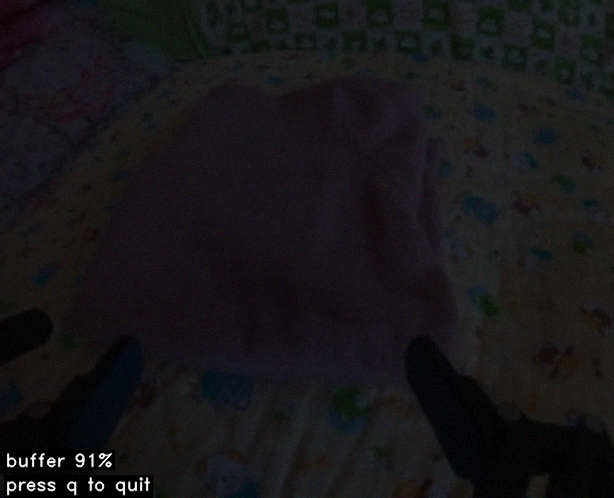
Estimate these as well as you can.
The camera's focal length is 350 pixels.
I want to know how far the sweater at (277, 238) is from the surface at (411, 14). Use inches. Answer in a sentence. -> My estimate is 16.2 inches.
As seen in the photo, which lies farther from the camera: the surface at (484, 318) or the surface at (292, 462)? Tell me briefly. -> Farther: the surface at (484, 318)
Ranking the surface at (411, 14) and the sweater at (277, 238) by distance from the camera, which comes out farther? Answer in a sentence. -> I'd go with the surface at (411, 14).
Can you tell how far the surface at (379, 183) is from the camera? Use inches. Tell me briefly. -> Somewhere near 8.1 inches.
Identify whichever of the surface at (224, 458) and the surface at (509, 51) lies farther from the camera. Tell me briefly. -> The surface at (509, 51), I'd say.
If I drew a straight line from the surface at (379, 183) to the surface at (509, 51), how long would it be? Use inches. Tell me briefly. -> Roughly 14.7 inches.
